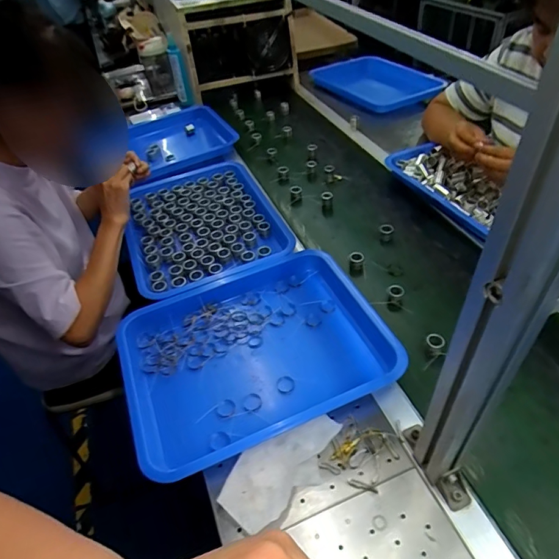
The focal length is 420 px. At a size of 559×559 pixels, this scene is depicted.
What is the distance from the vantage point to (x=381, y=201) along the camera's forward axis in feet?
2.962

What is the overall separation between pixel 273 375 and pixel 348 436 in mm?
135

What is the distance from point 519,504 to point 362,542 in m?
0.185

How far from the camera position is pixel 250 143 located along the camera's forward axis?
1111mm

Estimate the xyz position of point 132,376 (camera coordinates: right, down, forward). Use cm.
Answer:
(-21.8, 14.5, 62.3)

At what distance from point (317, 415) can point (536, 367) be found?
0.328 metres

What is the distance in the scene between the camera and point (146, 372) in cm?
63.3

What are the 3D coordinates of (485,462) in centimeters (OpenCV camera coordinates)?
(25.2, 22.4, 51.2)

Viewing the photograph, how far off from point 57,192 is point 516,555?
891 mm

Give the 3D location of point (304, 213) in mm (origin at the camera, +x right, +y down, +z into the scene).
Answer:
(53, -139, 878)

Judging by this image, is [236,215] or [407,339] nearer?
[407,339]

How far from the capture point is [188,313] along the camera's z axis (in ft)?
2.265

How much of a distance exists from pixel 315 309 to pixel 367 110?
0.735 m

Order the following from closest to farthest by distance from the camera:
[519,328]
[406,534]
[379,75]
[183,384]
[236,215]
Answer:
[519,328] < [406,534] < [183,384] < [236,215] < [379,75]

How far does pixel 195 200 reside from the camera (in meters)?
0.887

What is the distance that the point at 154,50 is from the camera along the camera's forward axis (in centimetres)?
133.9

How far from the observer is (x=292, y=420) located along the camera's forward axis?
534 millimetres

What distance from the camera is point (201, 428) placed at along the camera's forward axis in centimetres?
56.5

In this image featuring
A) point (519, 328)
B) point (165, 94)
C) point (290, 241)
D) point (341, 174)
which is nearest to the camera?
point (519, 328)

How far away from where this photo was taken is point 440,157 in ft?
3.002

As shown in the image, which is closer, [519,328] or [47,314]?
[519,328]

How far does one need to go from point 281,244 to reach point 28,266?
1.327 feet
